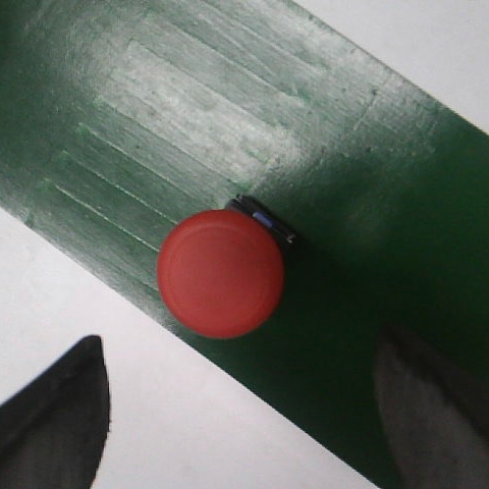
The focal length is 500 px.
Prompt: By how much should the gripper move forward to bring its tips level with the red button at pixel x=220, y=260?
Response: Around 0.036 m

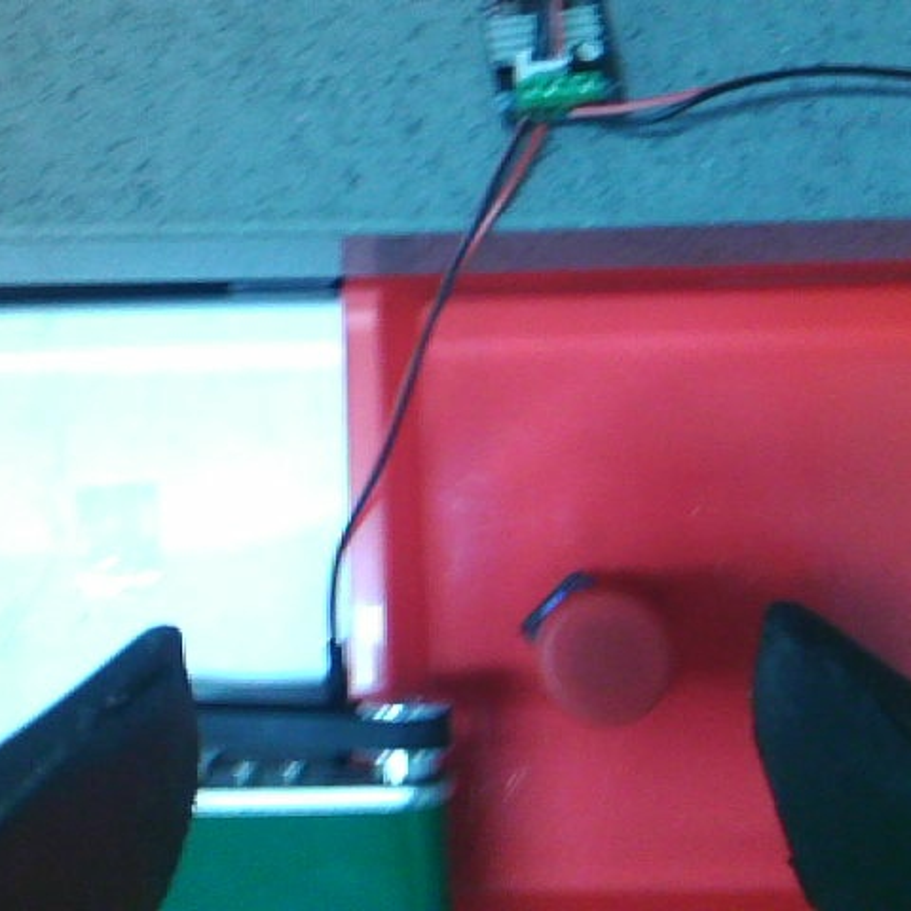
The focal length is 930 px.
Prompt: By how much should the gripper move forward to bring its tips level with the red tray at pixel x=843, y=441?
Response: Around 0.213 m

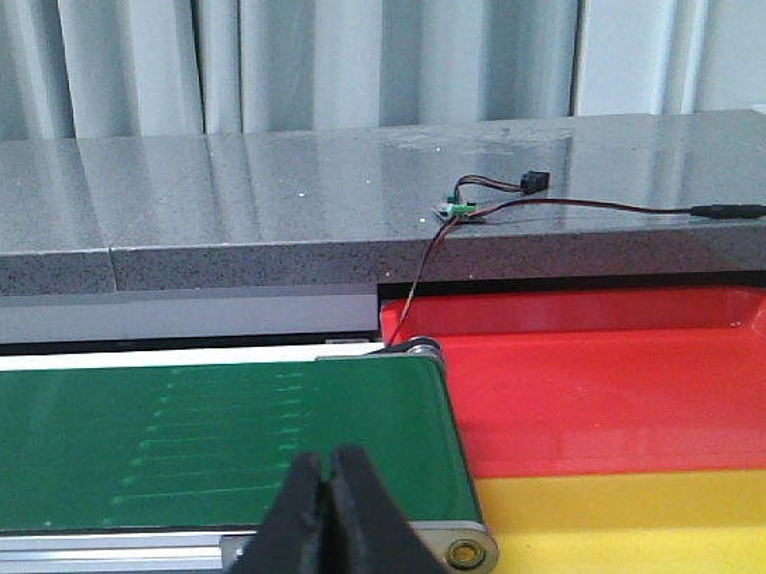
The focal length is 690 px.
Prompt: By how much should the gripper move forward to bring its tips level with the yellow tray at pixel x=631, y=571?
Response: Around 0.183 m

